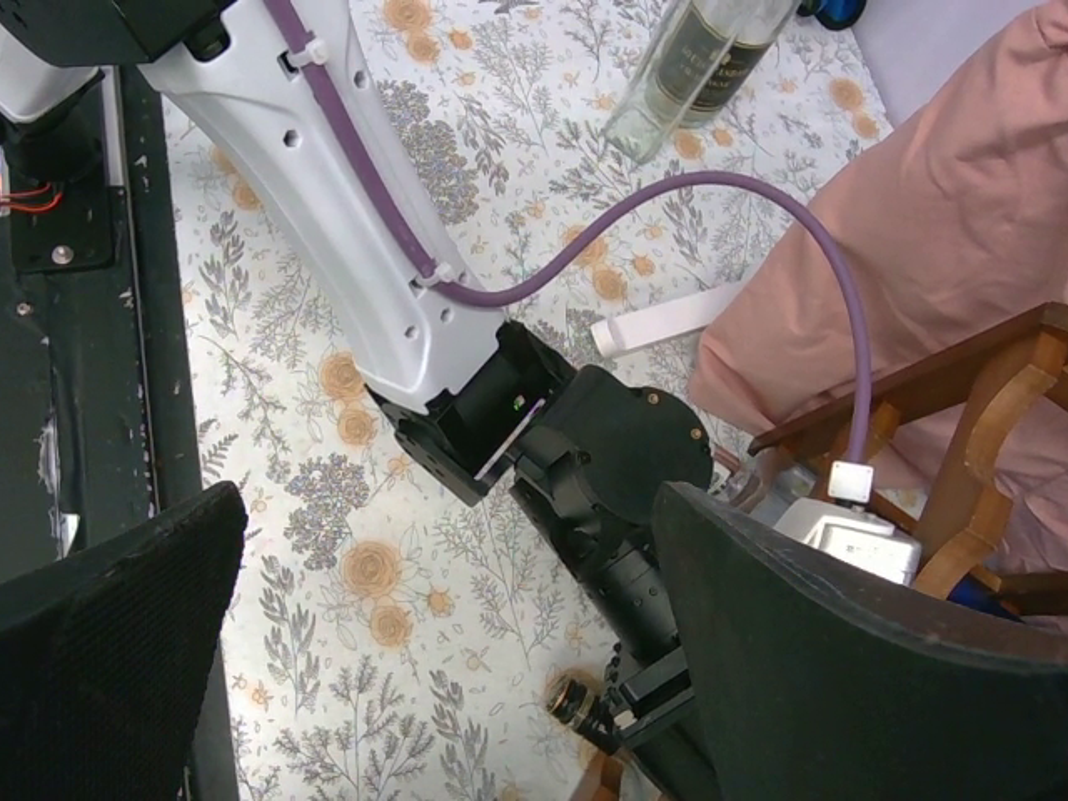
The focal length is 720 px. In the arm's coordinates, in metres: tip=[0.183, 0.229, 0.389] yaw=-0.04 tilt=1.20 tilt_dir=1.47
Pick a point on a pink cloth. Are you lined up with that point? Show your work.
Pink cloth: at (992, 212)
Going straight down, the gripper lands at: (371, 604)
Offset right in the image ≈ 0.284 m
Offset up in the image ≈ 0.172 m
Image right, in the arm's axes = (cos(yaw), sin(yaw)) = (cos(-0.04), sin(-0.04)) = (0.999, -0.040)
Image up, in the arm's axes = (-sin(yaw), cos(yaw)) = (0.040, 0.999)
Move = offset right * image right + offset up * image up = 0.284 * (0.999, -0.040) + 0.172 * (0.040, 0.999) = (0.291, 0.160) m
Target = tip + move = (0.183, 0.229) + (0.291, 0.160) = (0.474, 0.389) m
Length of the move = sqrt(0.291^2 + 0.160^2) = 0.332 m
Lined up (within 0.02 m)? 0.332 >= 0.02, so no
